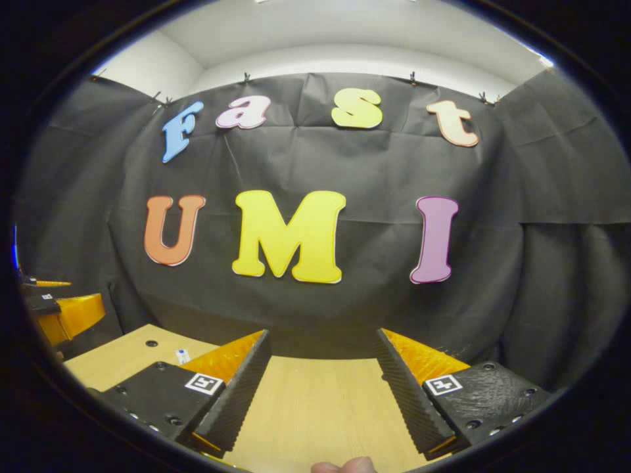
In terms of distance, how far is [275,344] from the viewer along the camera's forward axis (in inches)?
24.61

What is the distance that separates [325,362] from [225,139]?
1021 mm

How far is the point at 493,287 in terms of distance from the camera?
0.55 m

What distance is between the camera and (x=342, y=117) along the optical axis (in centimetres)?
68.0

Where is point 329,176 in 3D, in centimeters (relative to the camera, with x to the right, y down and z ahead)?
(4.4, -22.0, 65.2)

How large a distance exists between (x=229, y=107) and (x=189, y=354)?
1150 mm

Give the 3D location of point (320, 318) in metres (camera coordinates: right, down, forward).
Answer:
(0.013, 0.290, 0.607)

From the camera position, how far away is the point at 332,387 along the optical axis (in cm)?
46.8

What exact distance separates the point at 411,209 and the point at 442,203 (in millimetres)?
108

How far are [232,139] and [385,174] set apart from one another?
589mm

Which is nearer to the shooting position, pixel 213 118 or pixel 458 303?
pixel 458 303

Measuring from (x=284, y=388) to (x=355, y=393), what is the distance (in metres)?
0.21

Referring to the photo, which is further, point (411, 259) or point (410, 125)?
point (410, 125)

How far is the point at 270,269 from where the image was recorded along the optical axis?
0.63m

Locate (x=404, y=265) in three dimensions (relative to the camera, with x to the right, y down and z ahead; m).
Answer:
(0.265, 0.096, 0.582)

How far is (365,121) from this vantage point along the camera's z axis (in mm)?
674

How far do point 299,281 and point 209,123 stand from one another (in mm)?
846

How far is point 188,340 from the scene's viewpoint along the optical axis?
2.027 feet

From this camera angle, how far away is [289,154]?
0.67m

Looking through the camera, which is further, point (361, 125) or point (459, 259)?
point (361, 125)

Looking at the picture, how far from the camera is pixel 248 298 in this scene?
62.2 centimetres
